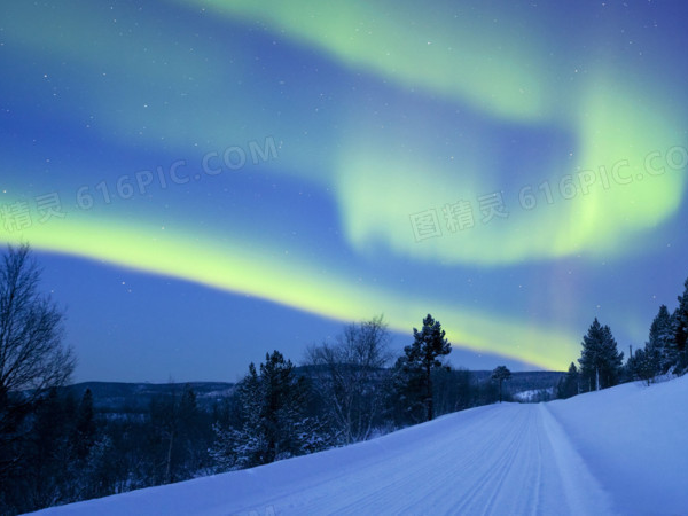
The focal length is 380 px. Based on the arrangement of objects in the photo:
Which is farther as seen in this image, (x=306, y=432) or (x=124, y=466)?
(x=124, y=466)

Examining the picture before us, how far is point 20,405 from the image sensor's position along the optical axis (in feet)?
53.9

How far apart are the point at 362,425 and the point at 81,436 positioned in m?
33.0

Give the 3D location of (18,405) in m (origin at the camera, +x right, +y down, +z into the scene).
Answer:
(-13.22, 6.04, 16.42)

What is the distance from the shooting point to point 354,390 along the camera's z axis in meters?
34.6

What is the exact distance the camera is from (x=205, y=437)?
6437 centimetres

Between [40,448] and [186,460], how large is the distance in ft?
152

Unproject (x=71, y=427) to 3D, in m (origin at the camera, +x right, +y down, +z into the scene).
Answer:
(-17.31, 10.85, 25.51)

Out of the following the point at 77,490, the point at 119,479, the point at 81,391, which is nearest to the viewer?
the point at 77,490

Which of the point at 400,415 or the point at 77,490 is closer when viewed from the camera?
the point at 77,490

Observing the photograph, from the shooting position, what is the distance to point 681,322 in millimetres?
53575

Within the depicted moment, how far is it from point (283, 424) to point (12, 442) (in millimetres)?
26995

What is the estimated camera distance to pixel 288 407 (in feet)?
132

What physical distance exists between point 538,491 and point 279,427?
3566cm

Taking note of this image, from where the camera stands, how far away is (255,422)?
38663 millimetres

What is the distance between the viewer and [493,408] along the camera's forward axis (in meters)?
50.9

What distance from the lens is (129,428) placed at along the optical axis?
60316mm

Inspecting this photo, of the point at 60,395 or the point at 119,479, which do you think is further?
the point at 119,479

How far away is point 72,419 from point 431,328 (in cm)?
3769

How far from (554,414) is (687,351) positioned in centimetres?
1931

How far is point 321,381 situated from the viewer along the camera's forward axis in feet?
118

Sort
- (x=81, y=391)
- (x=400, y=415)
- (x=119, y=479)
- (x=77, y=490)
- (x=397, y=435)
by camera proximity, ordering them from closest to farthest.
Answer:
(x=397, y=435)
(x=77, y=490)
(x=119, y=479)
(x=400, y=415)
(x=81, y=391)

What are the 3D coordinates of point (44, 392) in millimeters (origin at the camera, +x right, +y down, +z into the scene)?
(-13096, 5939, 17586)
